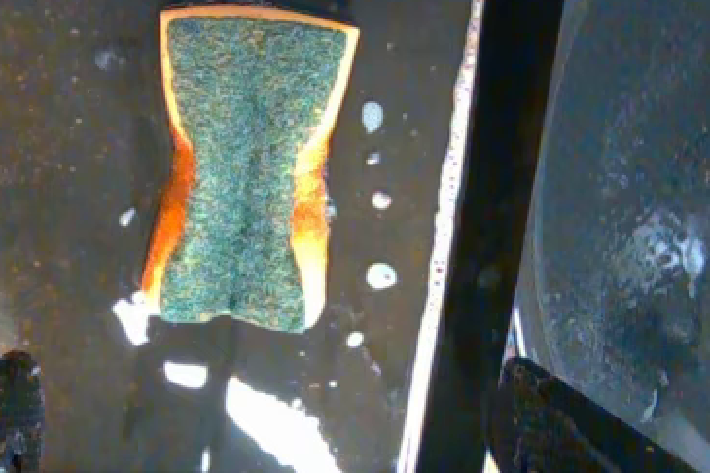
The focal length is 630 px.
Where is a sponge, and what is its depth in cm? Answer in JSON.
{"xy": [255, 59], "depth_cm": 16.5}
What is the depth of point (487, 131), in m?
0.195
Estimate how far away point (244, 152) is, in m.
0.170
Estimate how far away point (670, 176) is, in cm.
21.0
